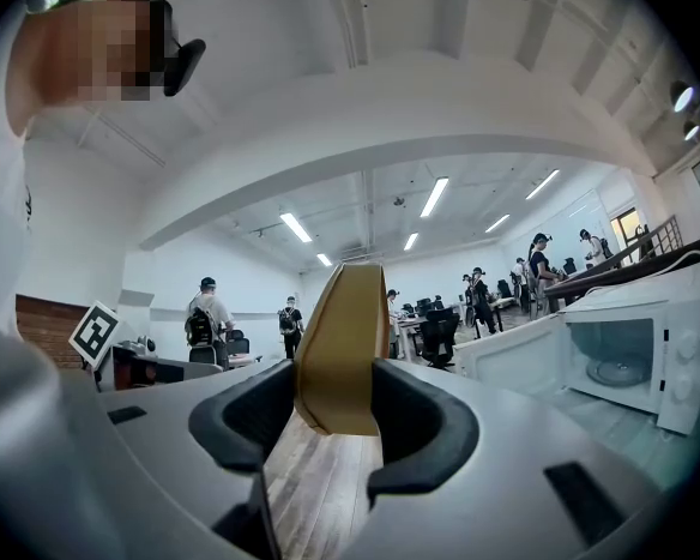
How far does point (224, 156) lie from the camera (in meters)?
1.173

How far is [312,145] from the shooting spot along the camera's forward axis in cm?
107.8

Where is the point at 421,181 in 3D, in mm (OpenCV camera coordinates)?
(1641, -2190, 3657)

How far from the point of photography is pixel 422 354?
232.0 cm

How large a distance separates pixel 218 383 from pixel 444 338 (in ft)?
8.475

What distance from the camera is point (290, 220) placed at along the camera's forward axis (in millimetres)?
2884

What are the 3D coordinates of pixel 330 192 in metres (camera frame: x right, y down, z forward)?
(-0.364, -1.684, 3.242)

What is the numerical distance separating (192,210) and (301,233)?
7.595 ft

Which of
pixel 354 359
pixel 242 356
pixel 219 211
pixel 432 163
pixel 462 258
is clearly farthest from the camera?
pixel 462 258

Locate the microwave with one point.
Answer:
(643, 356)

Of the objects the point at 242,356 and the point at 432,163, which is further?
the point at 432,163

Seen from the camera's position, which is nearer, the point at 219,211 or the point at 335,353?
the point at 335,353

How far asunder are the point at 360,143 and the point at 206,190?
129.0cm

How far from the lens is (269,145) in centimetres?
112.4

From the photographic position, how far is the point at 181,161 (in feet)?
4.175

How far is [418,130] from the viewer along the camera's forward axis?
39.97 inches

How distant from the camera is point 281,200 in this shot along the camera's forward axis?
3.078 meters

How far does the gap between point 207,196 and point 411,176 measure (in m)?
3.741
